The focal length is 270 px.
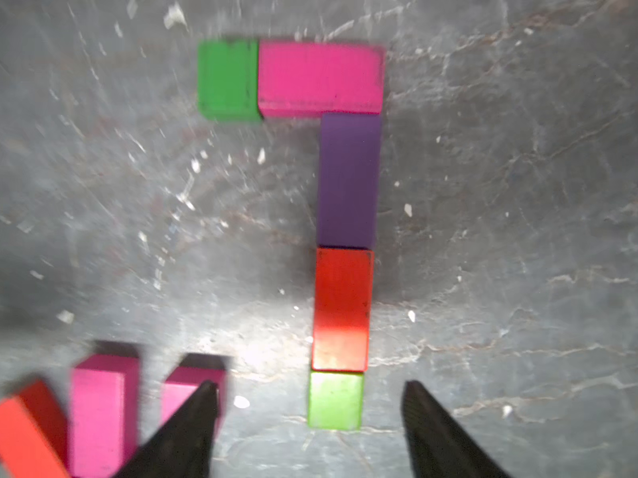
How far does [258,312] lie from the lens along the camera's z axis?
15.4cm

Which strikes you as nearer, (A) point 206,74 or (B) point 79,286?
(A) point 206,74

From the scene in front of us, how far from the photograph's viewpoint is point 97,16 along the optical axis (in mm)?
138

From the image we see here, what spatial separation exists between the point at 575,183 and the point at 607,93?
0.150 feet

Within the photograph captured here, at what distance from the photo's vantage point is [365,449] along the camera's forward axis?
162 mm

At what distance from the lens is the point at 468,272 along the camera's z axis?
0.153 m

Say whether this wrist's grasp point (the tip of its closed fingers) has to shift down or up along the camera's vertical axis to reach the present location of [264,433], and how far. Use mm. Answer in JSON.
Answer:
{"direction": "down", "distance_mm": 59}

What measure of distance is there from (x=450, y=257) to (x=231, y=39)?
0.162 m

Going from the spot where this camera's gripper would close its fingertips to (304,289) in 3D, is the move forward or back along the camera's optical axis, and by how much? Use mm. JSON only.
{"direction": "forward", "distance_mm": 58}

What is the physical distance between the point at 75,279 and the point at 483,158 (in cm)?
23.7

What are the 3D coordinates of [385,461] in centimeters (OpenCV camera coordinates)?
(4.0, 12.6, 16.3)

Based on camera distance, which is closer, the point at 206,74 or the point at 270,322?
the point at 206,74

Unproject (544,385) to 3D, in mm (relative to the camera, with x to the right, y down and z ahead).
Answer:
(133, 81, 160)

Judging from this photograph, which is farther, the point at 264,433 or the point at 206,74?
the point at 264,433

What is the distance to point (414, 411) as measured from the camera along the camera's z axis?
3.34 inches

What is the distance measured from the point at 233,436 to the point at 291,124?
17.4 centimetres

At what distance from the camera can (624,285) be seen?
15.5 cm

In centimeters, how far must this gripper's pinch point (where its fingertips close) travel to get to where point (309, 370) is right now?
6.6

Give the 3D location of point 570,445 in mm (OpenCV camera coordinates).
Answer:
(152, 116, 164)

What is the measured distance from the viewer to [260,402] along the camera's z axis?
0.521 feet

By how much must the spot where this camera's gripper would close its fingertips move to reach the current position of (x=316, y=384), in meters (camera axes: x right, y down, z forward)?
(0.000, 0.022, 0.048)

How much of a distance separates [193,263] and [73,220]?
0.070 m

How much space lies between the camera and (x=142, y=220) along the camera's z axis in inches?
5.82

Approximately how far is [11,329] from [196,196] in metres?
0.133

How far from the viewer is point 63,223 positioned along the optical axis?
0.483ft
